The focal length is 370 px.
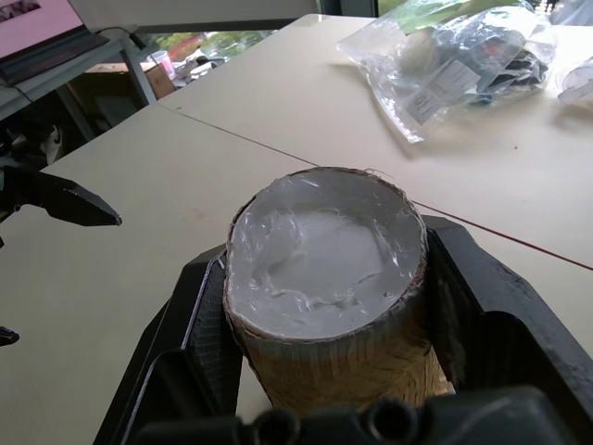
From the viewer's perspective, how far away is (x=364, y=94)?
1.572ft

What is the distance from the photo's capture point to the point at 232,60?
674 mm

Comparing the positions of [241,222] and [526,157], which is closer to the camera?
[241,222]

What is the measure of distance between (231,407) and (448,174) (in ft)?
1.077

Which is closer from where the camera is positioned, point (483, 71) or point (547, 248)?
point (547, 248)

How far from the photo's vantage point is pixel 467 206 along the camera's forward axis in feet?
1.027

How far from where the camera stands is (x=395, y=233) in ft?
0.265

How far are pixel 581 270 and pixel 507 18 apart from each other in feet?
0.848

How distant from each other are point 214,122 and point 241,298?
1.530 feet

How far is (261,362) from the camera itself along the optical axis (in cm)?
7.7

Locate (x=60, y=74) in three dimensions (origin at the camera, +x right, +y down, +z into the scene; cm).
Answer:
(-65.4, -42.2, 101.4)

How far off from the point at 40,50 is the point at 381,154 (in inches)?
49.57

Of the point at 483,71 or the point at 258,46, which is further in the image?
the point at 258,46

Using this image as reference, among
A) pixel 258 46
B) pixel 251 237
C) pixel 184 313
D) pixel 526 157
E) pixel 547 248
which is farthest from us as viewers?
pixel 258 46

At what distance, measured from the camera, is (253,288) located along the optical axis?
0.257ft

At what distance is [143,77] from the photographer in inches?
47.78

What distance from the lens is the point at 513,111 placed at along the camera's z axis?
400 mm

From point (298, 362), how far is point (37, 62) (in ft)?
4.392

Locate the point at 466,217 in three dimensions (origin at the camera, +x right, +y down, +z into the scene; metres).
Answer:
(0.146, -0.005, 0.304)

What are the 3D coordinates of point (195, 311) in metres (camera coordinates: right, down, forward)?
(-0.018, 0.016, 0.068)

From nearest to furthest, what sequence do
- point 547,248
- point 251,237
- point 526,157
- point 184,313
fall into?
point 184,313 → point 251,237 → point 547,248 → point 526,157

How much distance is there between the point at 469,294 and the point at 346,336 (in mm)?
23

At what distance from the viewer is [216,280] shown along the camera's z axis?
0.262 feet
